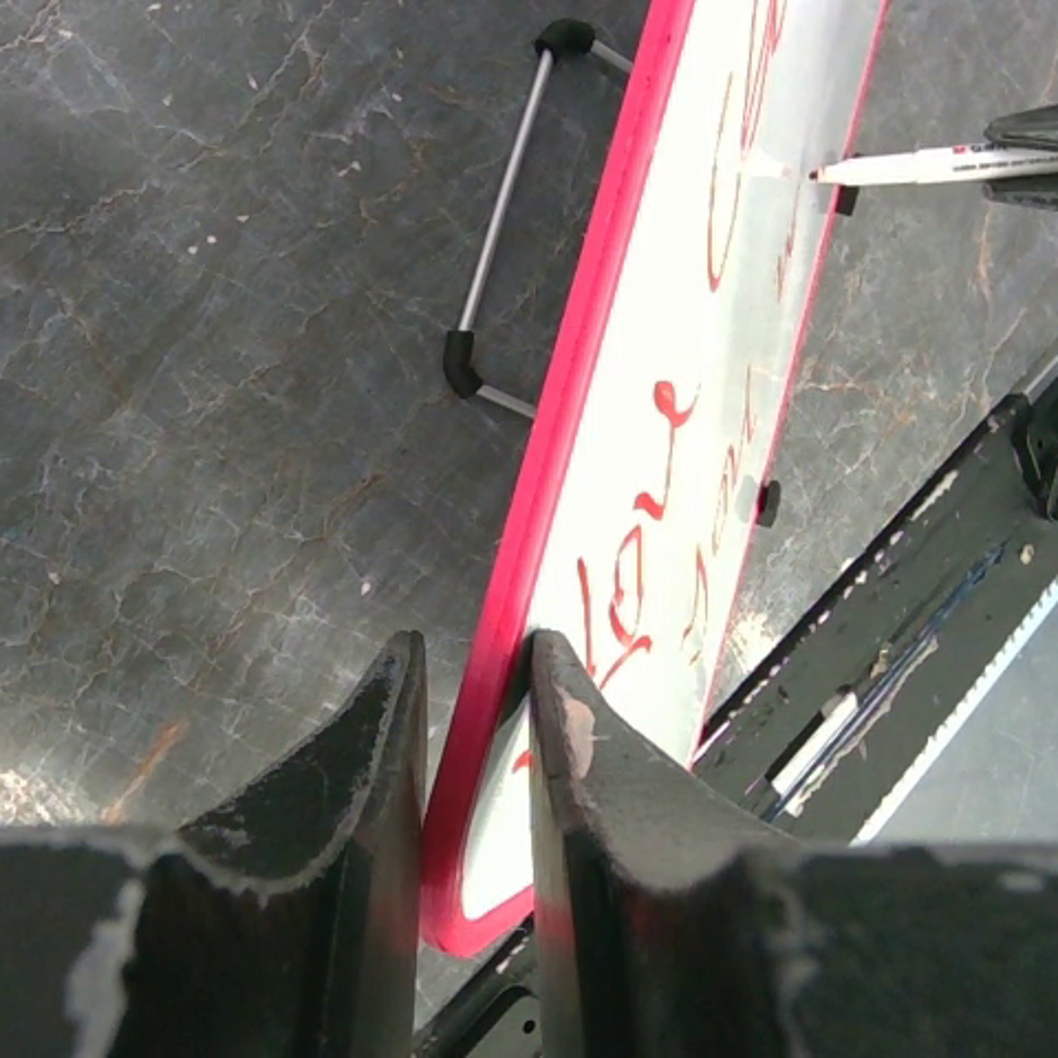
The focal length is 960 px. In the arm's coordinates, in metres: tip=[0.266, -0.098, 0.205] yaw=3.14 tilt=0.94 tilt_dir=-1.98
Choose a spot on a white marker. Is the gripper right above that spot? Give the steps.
White marker: pixel (964, 164)
Spot straight below the gripper: (475, 651)
Offset right in the picture ≈ 0.196 m
Offset up in the picture ≈ 0.121 m
Picture right, in the arm's axes = (cos(yaw), sin(yaw)) = (cos(3.14), sin(3.14)) = (-1.000, 0.002)
Picture up, in the arm's axes = (-sin(yaw), cos(yaw)) = (-0.002, -1.000)
Move = offset right × picture right + offset up × picture up = 0.196 × (-1.000, 0.002) + 0.121 × (-0.002, -1.000) = (-0.196, -0.121) m
New position = tip + move = (0.266, -0.098) + (-0.196, -0.121) = (0.070, -0.219) m
Length of the move = √((-0.196)² + (-0.121)²) = 0.230 m
Lined up (within 0.02 m)? 0.230 ≥ 0.02, so no
